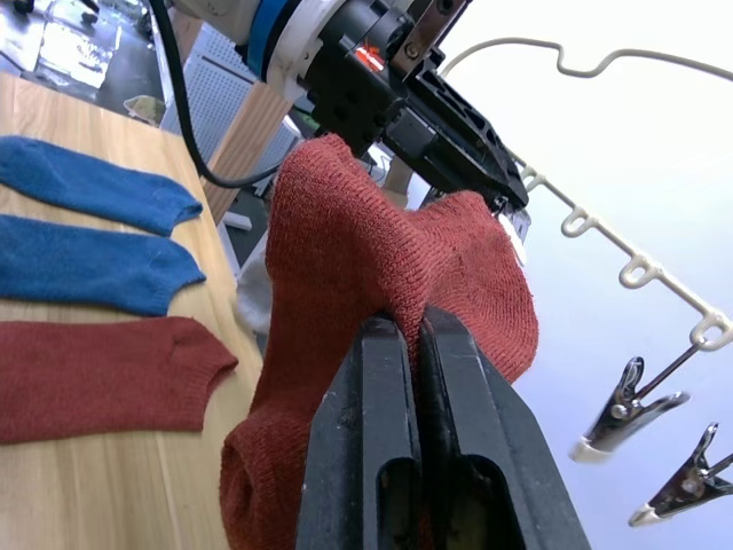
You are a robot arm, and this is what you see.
Question: Find the depth of the point at (92, 501). (Unit: millimeters) Format: JSON
Answer: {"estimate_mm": 247}

Question: How far back from the lens is the rust-red sock located at (389, 264) in millimeters? Format: JSON
Answer: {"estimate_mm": 97}

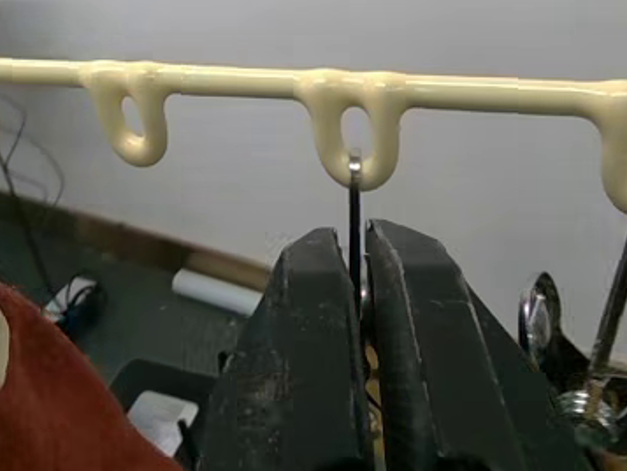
Question: Find the depth of the metal clip located at (353, 187). (Unit: millimeters) Format: JSON
Answer: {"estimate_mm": 122}

Question: How far back from the lens is the point at (587, 97) in millimeters? Format: JSON
Answer: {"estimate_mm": 101}

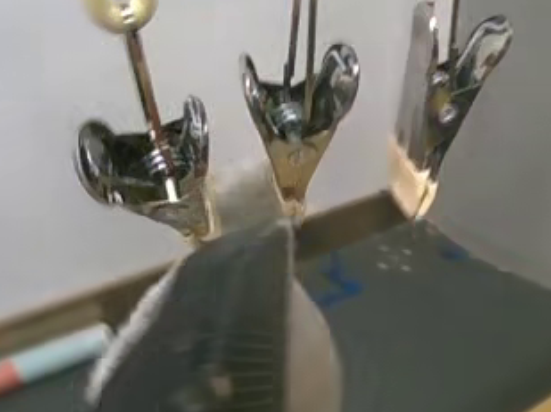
Question: Find the depth of the point at (111, 391). (Unit: millimeters) Format: JSON
Answer: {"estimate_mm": 83}

Question: How far back from the lens is the point at (250, 248) in millimeters? Format: JSON
Answer: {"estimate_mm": 96}

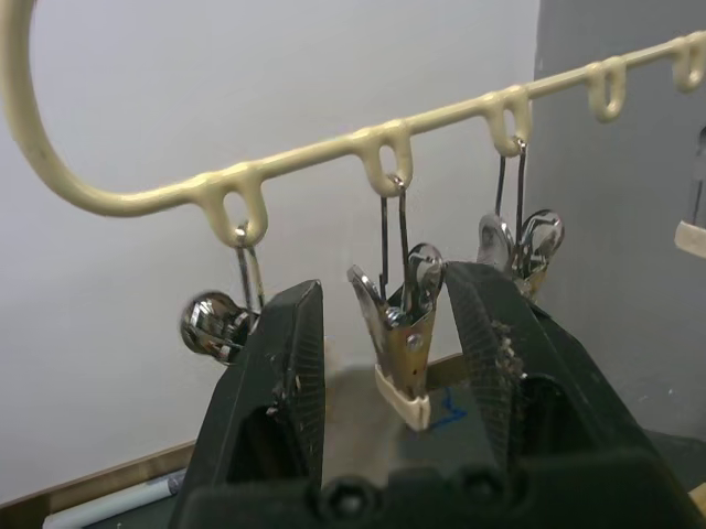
Question: Find the depth of the point at (183, 135). (Unit: millimeters) Format: JSON
Answer: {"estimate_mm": 563}

Question: How far back from the lens is the point at (59, 507) in millimeters? Format: JSON
Answer: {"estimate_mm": 794}

